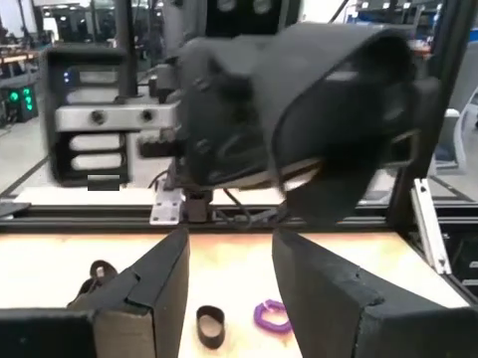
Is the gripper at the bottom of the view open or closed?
Open
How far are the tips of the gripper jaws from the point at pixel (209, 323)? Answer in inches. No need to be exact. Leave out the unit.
12
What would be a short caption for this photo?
Robot gripper above a light tabletop
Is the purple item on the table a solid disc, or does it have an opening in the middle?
It has an opening in the middle, like a loop.
